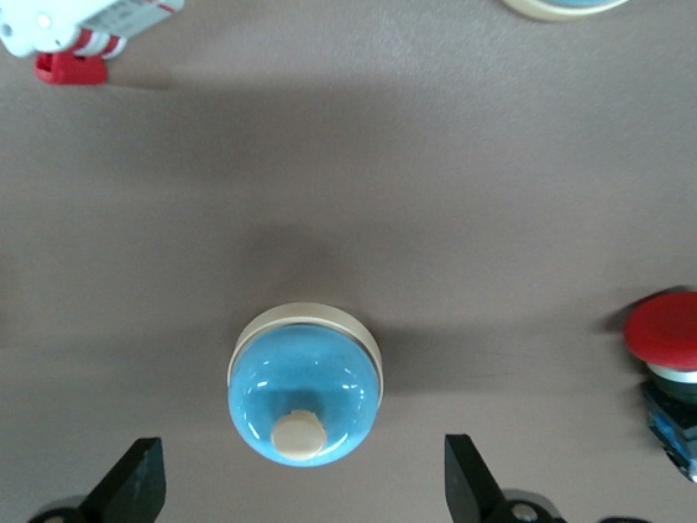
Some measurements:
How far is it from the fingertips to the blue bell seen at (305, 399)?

The blue bell seen at (305, 399) is 0.015 m away.

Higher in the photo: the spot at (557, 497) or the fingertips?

The fingertips are higher in the photo.

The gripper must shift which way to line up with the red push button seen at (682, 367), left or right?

The red push button seen at (682, 367)? right.

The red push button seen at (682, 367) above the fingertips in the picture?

Yes.

